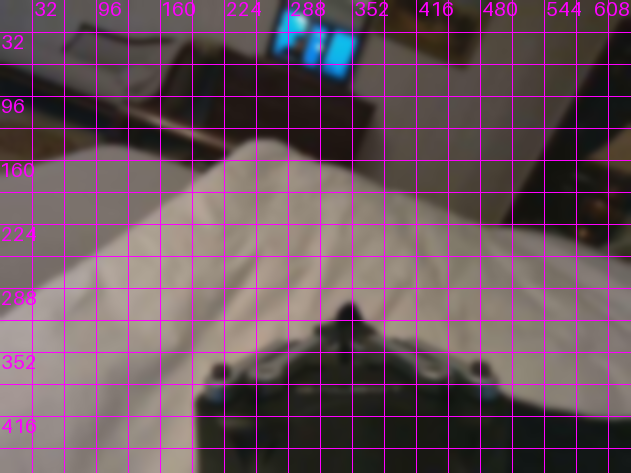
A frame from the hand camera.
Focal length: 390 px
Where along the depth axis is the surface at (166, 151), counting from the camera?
2.69 m
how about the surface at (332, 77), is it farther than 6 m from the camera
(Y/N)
N
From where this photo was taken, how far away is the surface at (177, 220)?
0.59 m
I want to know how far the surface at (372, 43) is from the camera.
3.06 m
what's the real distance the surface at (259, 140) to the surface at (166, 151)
1.63 m
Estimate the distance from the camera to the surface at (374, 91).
3.20 m
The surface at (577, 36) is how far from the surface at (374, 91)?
1.62 m
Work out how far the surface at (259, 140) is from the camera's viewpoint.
1.33 m
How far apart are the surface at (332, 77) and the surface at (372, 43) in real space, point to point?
0.40 m
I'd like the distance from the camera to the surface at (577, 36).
3.03 m
